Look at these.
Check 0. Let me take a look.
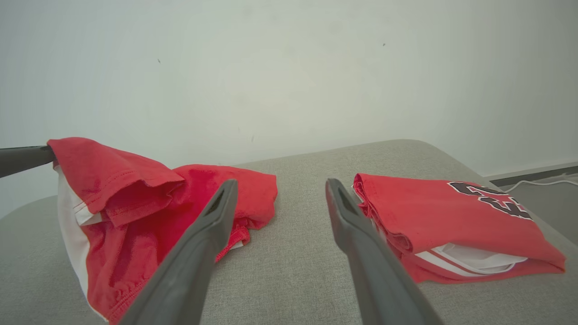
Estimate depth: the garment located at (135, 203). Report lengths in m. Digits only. 0.222
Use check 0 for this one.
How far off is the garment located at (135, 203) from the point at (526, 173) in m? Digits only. 1.141
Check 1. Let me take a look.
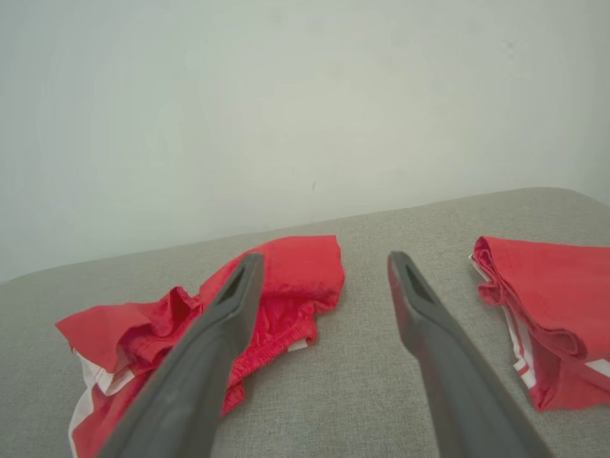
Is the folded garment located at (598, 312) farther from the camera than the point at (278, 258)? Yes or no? No
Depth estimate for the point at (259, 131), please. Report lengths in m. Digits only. 0.581
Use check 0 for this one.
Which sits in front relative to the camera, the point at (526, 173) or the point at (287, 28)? point at (287, 28)
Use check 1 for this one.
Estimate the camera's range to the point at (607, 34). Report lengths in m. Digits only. 0.445
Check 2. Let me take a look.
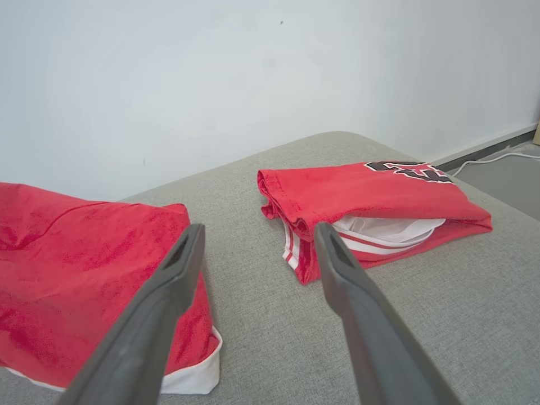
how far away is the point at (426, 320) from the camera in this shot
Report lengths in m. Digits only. 0.214
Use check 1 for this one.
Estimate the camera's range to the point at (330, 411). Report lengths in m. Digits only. 0.227
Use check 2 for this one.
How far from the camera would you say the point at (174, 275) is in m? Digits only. 0.081
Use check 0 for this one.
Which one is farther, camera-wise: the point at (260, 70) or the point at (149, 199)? point at (260, 70)
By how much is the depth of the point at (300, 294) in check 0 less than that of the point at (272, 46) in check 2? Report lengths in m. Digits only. 0.338
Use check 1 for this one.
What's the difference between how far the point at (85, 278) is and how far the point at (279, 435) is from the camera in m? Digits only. 0.273
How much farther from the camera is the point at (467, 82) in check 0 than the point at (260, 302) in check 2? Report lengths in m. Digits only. 0.352
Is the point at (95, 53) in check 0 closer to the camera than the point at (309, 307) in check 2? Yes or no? No
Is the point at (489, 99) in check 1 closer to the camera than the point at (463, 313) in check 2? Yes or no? No
